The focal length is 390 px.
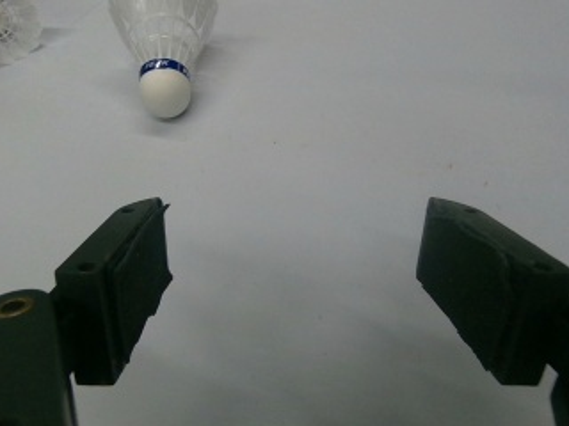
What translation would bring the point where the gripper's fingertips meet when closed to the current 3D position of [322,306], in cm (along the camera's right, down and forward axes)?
(1.0, 2.2, 1.3)

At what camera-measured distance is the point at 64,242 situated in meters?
0.16

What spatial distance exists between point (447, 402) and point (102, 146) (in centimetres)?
18.5

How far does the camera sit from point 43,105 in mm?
228

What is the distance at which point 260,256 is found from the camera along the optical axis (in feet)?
0.46

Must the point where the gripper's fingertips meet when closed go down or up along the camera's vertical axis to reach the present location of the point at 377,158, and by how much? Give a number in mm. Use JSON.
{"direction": "up", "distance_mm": 31}

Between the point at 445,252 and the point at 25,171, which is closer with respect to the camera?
the point at 445,252

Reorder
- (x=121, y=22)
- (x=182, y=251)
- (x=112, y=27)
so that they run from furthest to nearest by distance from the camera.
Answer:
(x=112, y=27) > (x=121, y=22) > (x=182, y=251)

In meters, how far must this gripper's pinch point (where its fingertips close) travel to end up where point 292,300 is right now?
0.03

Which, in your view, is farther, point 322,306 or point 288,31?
point 288,31

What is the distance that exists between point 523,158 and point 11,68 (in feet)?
1.06

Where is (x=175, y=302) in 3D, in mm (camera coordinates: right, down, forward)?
(-38, 31, 132)

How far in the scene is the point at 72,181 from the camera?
0.18 meters

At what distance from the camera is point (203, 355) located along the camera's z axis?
0.12 metres

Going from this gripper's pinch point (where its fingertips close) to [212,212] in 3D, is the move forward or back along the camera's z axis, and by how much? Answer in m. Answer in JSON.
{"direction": "forward", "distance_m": 0.044}

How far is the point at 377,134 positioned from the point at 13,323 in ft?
0.49

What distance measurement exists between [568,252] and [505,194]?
28 mm

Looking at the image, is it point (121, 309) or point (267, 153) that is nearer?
point (121, 309)

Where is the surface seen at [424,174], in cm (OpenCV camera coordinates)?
(5.5, -1.5, 15.5)

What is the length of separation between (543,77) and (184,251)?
17.9cm

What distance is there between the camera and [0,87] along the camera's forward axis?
251 millimetres

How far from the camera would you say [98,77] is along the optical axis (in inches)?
9.43

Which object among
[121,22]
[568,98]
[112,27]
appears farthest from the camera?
[112,27]

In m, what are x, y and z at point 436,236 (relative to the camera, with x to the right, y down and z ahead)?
(0.036, 0.006, 0.093)

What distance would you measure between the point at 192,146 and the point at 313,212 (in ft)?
0.24

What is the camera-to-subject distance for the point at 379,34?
0.22 meters

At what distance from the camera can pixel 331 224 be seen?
0.14 metres
